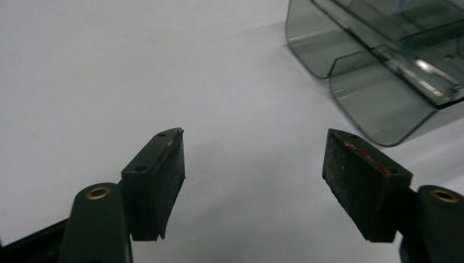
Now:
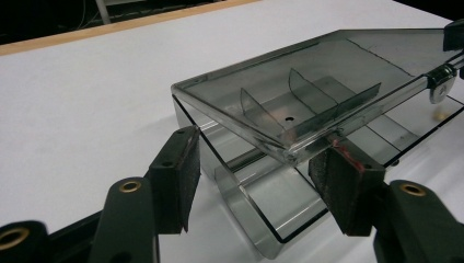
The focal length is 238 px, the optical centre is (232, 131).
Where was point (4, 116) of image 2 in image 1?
[116, 12]
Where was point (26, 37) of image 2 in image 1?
out of view
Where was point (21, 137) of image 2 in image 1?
[133, 30]
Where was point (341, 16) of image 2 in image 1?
out of view
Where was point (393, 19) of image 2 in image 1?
out of view
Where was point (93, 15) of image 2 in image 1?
out of view
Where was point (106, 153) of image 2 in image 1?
[212, 50]
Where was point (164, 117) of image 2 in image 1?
[264, 26]
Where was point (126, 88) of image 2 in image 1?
out of view
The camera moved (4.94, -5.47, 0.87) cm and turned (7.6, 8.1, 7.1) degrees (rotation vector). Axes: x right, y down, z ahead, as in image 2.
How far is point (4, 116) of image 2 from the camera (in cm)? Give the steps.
Match in image 1: (116, 12)
Lens distortion: small
With the camera's turn undone = (116, 12) rotated by (-7.6, -8.1, -7.1) degrees = (66, 58)
Parallax in x = 66 - 4 = 62 px
Pixels from centre = 66 - 232 = -166 px
Depth = (focal length * move right - pixels from centre * move ahead) / parallax = (238 * 4.94 - (-166) * 0.87) / 62 = (1175.72 - (-144.42)) / 62 = 1320.14 / 62 = 21.3 cm
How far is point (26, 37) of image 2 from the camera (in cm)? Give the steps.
Match in image 1: out of view, so can't triangulate
Depth by eye ~ 130.2 cm
